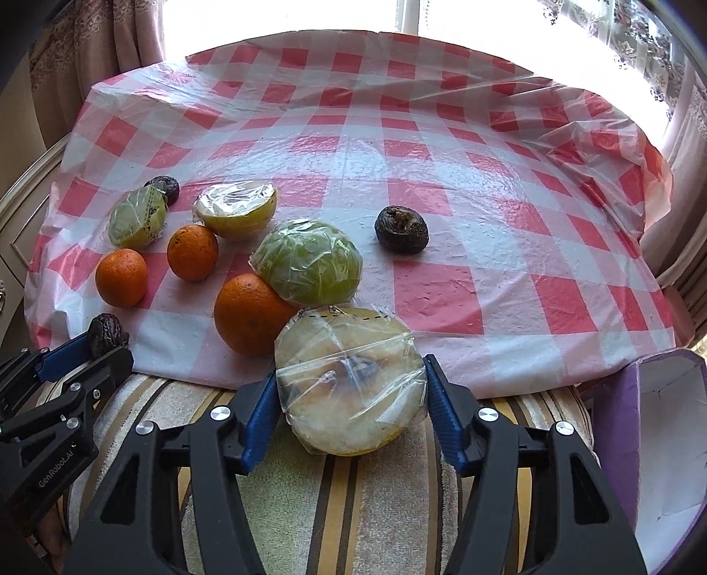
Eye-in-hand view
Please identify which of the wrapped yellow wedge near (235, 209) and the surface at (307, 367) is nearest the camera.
surface at (307, 367)
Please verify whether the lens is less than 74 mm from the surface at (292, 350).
no
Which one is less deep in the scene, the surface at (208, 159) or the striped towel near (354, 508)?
striped towel near (354, 508)
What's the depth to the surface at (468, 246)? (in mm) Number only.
196
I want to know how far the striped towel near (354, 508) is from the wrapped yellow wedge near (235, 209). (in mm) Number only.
178
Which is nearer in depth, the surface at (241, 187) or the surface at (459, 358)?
surface at (459, 358)
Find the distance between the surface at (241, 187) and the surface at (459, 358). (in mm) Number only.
191
